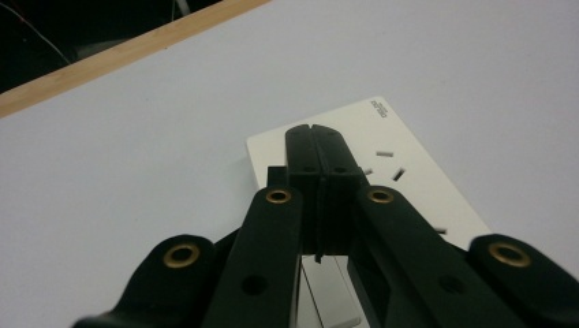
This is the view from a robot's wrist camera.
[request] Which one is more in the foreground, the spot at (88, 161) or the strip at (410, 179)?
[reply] The strip at (410, 179)
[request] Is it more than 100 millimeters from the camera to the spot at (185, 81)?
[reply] Yep
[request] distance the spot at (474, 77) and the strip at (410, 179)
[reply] 125 millimeters
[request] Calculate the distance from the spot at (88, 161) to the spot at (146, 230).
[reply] 91 millimeters
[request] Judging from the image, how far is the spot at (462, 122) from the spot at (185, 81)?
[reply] 226 millimeters
